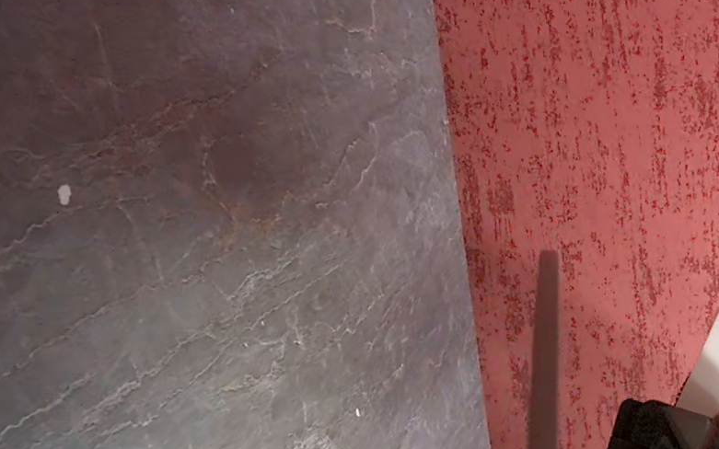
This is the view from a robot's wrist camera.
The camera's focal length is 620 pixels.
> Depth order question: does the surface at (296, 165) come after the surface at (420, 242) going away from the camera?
no
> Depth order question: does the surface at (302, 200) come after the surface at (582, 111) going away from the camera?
no
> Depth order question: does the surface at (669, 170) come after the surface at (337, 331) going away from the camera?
yes
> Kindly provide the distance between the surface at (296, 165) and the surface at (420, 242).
18.5cm
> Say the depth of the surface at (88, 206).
29.2cm
